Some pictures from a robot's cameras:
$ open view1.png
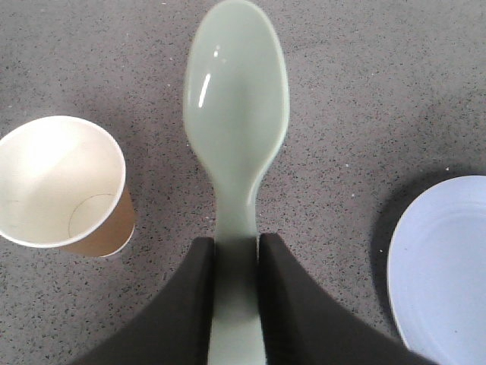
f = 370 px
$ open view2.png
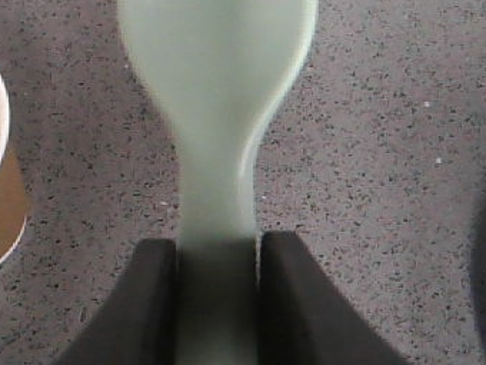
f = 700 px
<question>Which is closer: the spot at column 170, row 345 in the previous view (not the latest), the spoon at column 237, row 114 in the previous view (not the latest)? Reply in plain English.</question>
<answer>Should be the spot at column 170, row 345 in the previous view (not the latest).</answer>
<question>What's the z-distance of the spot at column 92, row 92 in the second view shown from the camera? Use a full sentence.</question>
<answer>The camera is 376 millimetres from the spot at column 92, row 92 in the second view shown.</answer>
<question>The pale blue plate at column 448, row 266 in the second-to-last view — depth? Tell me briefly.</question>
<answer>Roughly 352 millimetres.</answer>
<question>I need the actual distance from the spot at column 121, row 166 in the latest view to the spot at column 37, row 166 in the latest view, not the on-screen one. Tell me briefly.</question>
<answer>Around 42 millimetres, point to point.</answer>
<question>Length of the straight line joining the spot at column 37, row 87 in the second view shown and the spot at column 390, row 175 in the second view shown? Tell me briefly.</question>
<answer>Estimated: 194 millimetres.</answer>
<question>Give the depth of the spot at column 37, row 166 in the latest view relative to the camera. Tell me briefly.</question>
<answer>About 361 millimetres from the camera.</answer>
